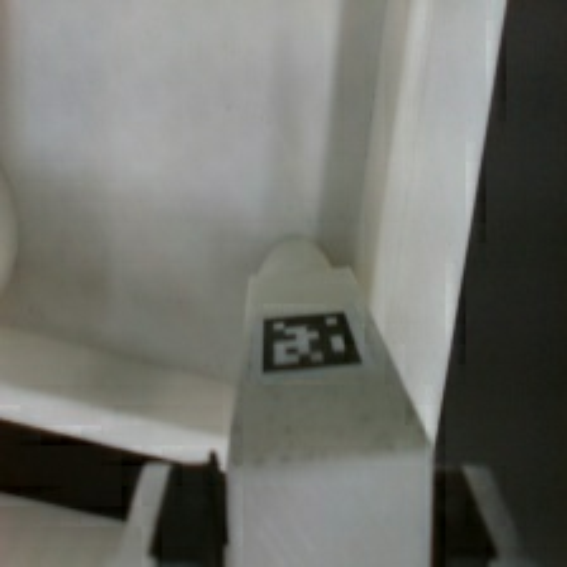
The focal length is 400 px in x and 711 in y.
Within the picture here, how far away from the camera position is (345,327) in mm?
89

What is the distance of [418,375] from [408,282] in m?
0.018

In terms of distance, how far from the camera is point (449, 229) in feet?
0.393

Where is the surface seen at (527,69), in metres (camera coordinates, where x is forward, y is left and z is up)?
(0.143, -0.086, 0.042)

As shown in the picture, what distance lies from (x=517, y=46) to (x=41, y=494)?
20.0 centimetres

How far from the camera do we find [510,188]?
149mm

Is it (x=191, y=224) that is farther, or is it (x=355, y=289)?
(x=191, y=224)

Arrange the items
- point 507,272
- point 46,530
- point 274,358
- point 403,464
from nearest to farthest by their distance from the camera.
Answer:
point 403,464 → point 274,358 → point 46,530 → point 507,272

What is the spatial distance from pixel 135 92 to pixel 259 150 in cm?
4.3

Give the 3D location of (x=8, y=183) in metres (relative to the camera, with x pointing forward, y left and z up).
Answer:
(0.137, 0.095, 0.018)

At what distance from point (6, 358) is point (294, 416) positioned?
12.7 cm

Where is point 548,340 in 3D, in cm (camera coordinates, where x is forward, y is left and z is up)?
(15.9, -10.3, -1.4)

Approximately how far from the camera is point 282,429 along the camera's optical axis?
0.061m

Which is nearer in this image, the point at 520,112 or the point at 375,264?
the point at 375,264

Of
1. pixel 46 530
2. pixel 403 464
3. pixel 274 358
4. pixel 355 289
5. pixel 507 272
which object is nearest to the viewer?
pixel 403 464

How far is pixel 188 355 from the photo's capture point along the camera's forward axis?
14.9 centimetres

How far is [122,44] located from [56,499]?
0.331ft

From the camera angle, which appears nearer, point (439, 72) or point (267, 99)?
point (439, 72)

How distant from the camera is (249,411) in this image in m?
0.063

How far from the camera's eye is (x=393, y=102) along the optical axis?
0.389 feet

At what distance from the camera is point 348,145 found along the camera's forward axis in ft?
0.464

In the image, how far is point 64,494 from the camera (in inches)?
6.10

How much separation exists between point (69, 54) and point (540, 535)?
0.212m
